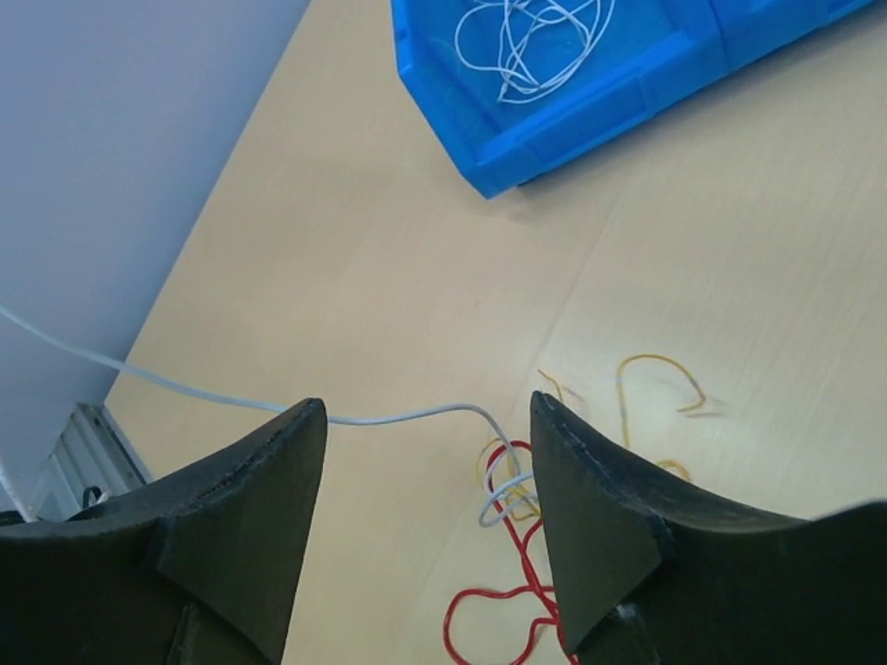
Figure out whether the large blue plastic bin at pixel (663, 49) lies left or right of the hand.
right

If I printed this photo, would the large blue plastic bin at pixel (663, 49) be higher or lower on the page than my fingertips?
higher

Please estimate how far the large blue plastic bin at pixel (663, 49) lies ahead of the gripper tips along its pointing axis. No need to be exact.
21 centimetres

